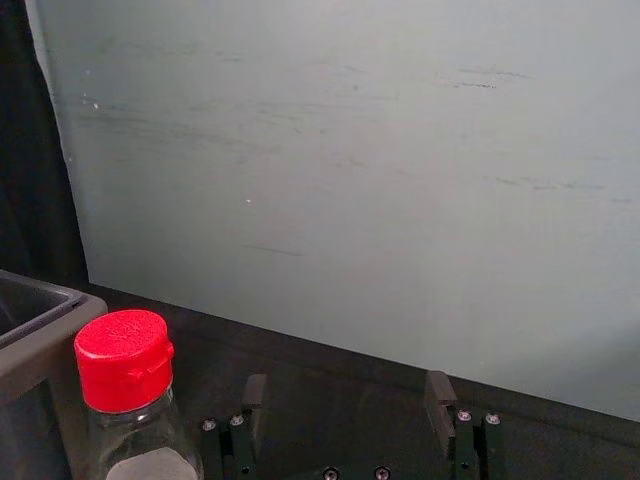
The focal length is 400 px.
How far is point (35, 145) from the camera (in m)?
0.748
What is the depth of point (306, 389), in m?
0.349
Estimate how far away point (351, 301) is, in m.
0.732
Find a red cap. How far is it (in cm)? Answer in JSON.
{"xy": [123, 347], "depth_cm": 12.6}
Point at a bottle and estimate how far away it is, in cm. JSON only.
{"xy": [138, 440], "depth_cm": 13.7}
